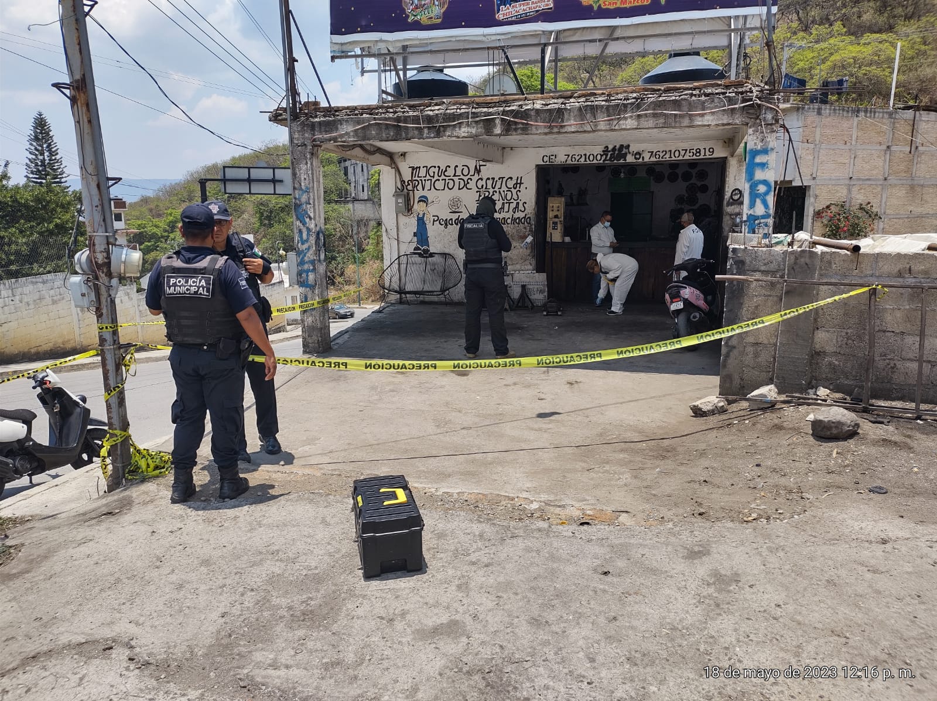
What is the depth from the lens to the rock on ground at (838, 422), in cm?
486.3
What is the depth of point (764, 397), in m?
5.61
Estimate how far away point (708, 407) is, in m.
5.88
